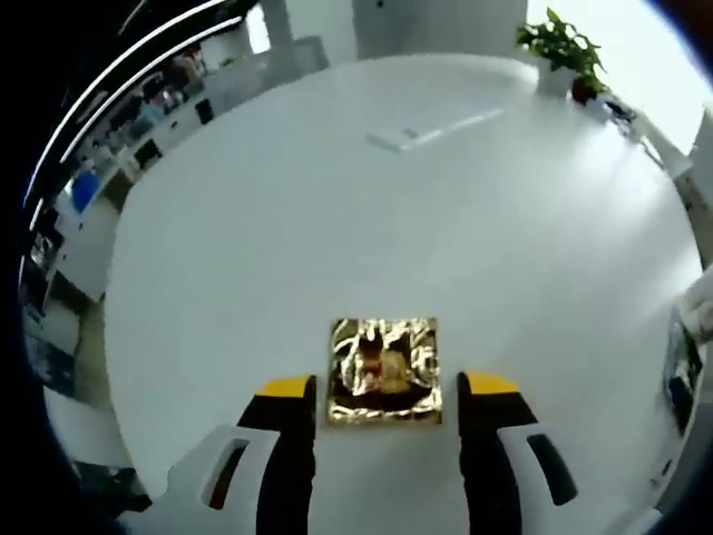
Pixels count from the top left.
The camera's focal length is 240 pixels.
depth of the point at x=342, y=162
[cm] About 22.3 cm.
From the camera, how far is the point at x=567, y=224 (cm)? About 17.1 cm.
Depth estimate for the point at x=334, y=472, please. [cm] About 9.6 cm.
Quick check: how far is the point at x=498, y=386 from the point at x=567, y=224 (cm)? About 18.7 cm.
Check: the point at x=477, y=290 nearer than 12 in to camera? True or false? True.
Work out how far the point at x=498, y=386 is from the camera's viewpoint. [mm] About 81 mm.
